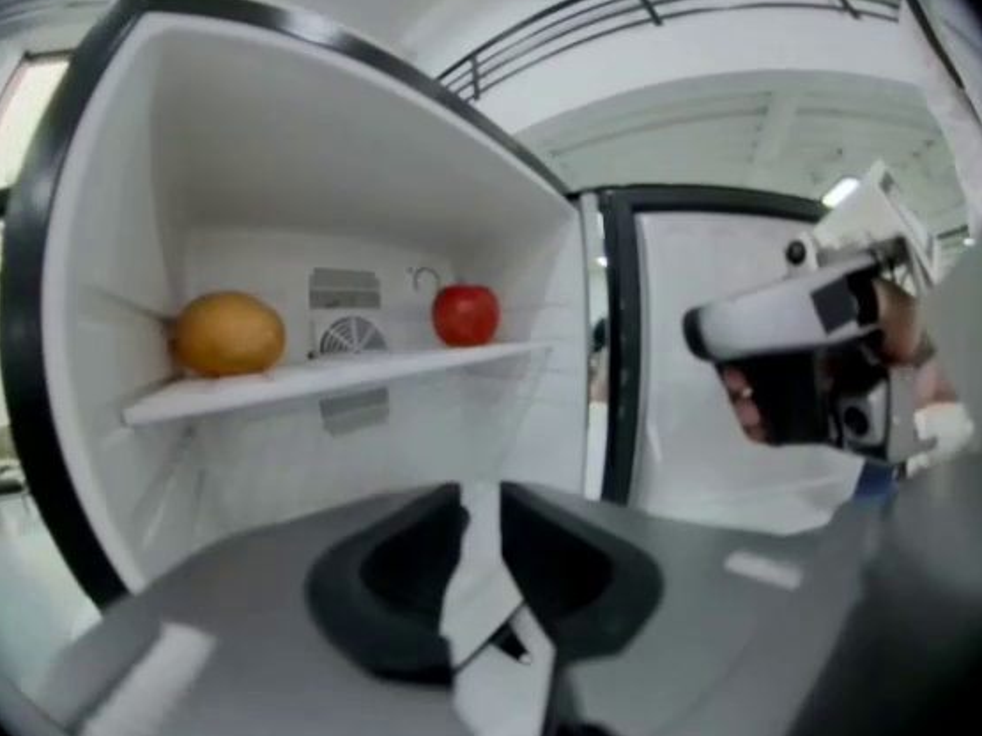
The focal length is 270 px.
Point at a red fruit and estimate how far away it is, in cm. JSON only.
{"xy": [464, 312], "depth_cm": 27.6}
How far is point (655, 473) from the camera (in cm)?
26.6
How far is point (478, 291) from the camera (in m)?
0.286
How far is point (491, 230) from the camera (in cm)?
32.0
